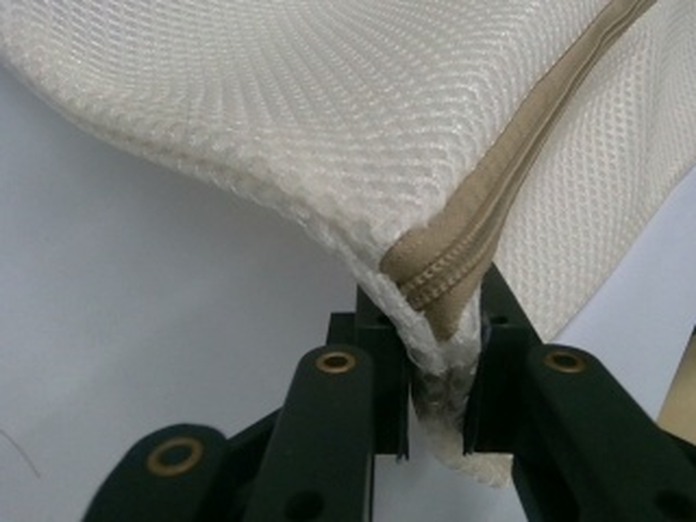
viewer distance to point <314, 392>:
6.3 cm.
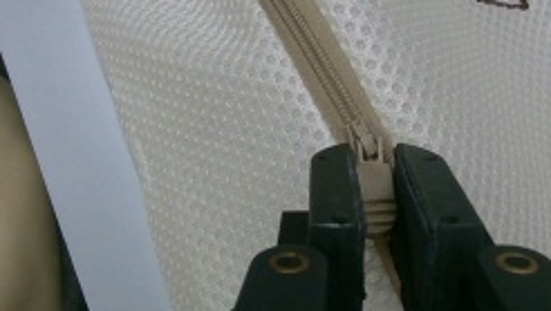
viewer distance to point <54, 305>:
22.5 cm.
